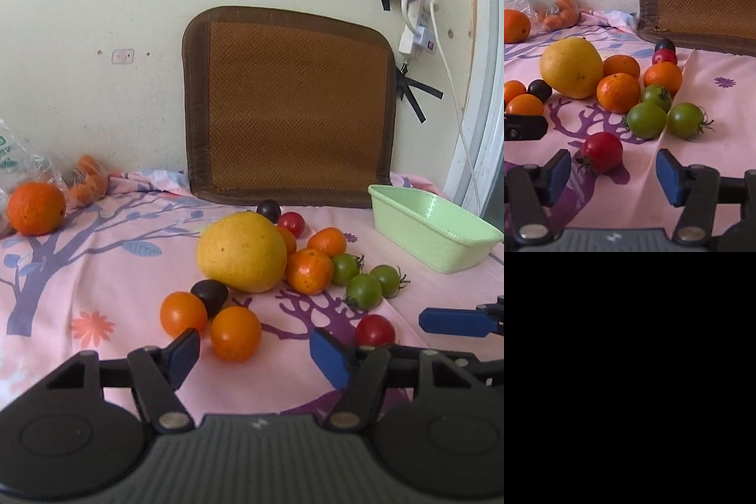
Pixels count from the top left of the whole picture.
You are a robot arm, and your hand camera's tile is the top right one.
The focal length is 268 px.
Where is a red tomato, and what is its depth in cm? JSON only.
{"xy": [602, 150], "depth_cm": 17.3}
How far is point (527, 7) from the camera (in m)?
0.45
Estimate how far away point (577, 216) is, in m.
0.15
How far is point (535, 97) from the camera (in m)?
0.23
